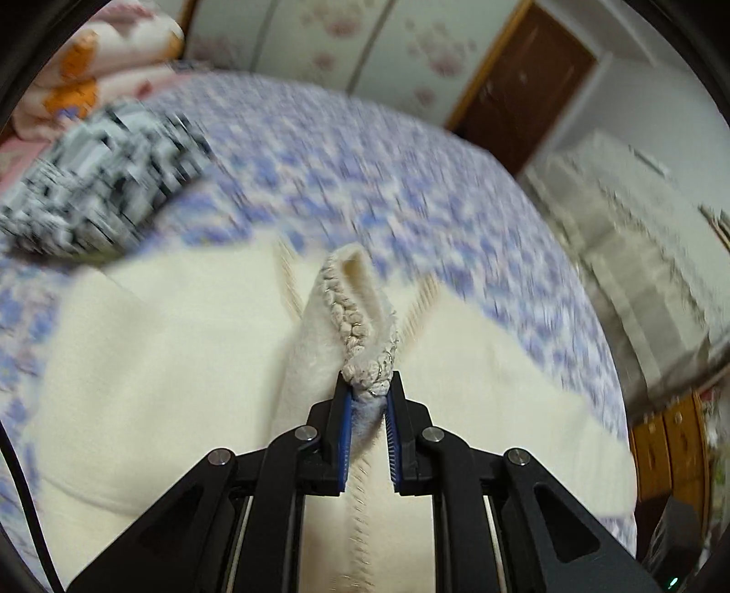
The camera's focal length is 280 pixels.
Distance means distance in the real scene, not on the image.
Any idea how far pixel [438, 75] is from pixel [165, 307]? It's about 1952 mm.
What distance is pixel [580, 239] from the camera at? Maybe 1016 mm.
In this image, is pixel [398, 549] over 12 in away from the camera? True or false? false
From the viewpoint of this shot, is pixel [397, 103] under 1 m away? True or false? false
